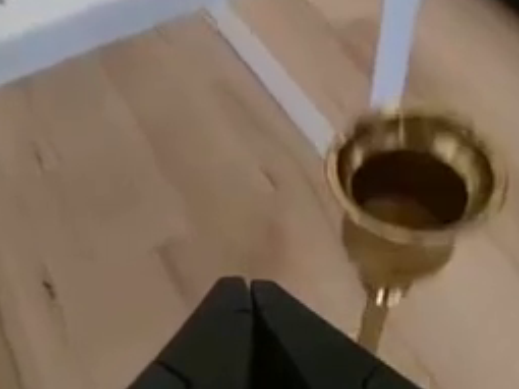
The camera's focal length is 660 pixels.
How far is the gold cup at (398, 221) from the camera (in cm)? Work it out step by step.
Physical span: about 2.9 cm
Edge pixels: (326, 159), (445, 261)
Span in pixels = sqrt((445 - 326)^2 + (261 - 159)^2) = 157 px
Depth = focal length * physical span / span in pixels = 660 * 2.9 / 157 = 12.2 cm
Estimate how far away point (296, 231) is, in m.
0.305
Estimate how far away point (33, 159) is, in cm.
34.6
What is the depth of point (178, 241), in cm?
30.7
